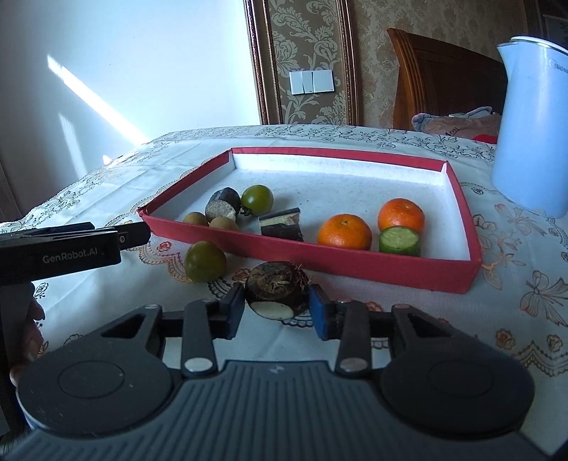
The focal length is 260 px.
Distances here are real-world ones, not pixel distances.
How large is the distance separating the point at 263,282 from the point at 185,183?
0.768 feet

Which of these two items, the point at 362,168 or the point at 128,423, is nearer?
the point at 128,423

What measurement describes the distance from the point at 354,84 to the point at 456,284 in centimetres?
100.6

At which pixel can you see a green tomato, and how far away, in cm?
[257, 198], 26.7 cm

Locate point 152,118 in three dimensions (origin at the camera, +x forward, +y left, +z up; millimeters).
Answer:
(861, 466, 399)

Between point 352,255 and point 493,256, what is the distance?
0.147 metres

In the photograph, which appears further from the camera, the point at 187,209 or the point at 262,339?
the point at 187,209

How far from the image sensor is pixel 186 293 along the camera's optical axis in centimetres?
20.1

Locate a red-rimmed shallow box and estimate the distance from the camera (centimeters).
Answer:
(372, 264), 17.2 centimeters

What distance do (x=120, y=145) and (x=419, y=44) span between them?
4.501ft

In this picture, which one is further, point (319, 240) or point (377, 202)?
point (377, 202)

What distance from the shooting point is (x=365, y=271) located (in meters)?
0.179

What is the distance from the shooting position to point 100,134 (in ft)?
2.708

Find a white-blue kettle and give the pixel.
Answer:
(533, 116)

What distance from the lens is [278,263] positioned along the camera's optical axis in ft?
0.484

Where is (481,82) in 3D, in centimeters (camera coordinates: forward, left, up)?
(102.4, -120.6, 83.6)

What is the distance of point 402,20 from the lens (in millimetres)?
861

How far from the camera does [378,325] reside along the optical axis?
3.24 inches

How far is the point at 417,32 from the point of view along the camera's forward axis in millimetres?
905

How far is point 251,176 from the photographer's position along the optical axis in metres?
0.375

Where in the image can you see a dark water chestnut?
(277,287)
